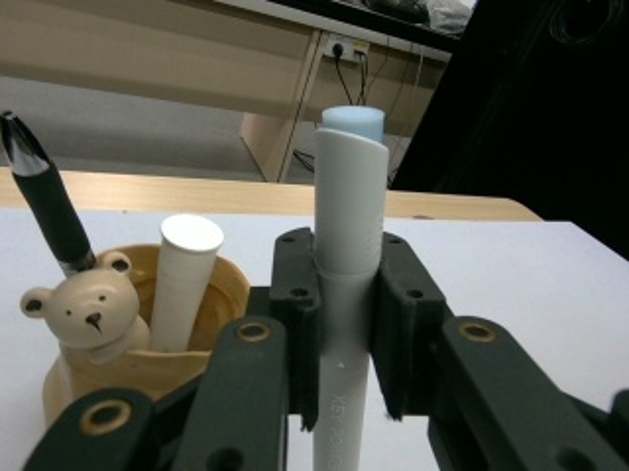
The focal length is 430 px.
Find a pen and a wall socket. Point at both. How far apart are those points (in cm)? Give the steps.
Pen: at (38, 179), depth ≈ 11.6 cm
Wall socket: at (352, 44), depth ≈ 153.6 cm
Gap across the image ≈ 72.5 cm
Depth gap = 153.6 - 11.6 = 142.0 cm
Total distance = sqrt(gap across the image^2 + depth gap^2) = sqrt(72.5^2 + 142.0^2) = 159.4 cm
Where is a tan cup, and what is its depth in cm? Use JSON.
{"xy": [154, 371], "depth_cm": 15.4}
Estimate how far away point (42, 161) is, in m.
0.12
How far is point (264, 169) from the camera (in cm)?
193.0
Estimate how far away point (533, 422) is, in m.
0.05
